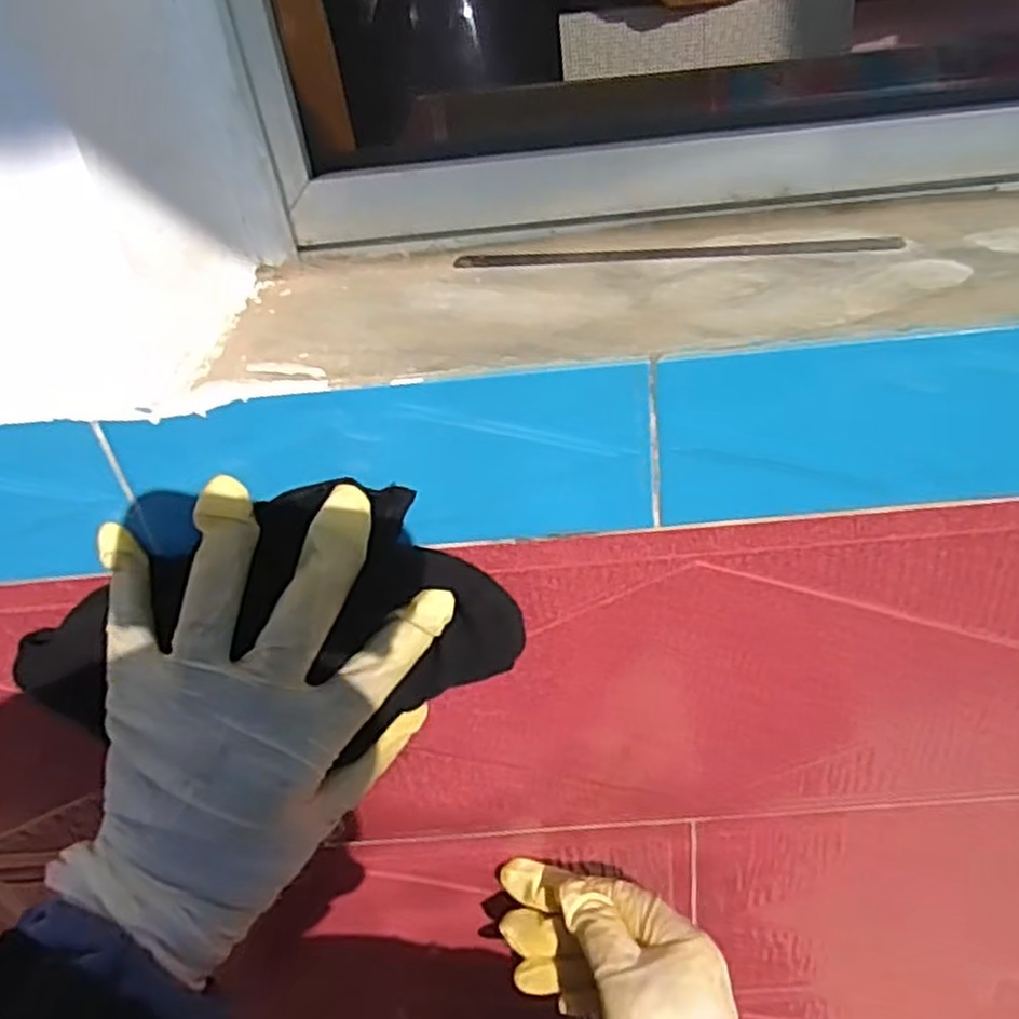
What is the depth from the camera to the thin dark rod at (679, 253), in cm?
35.1
